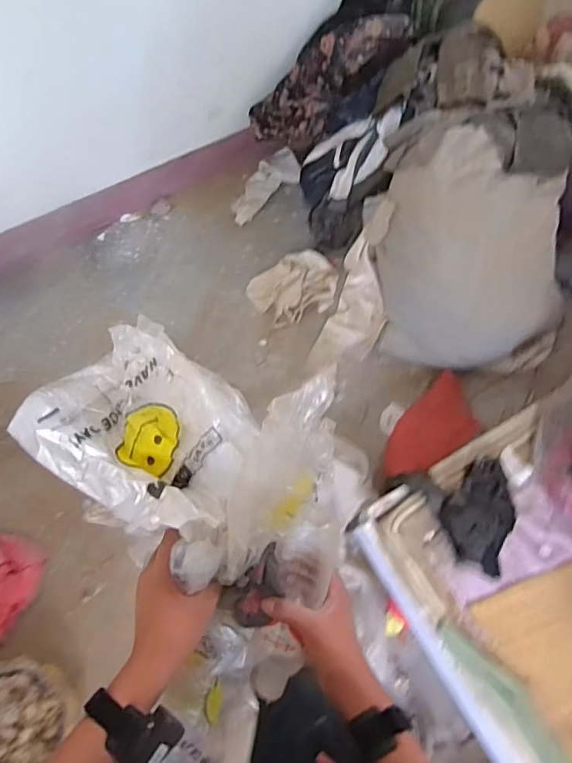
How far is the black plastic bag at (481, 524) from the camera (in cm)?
121.5
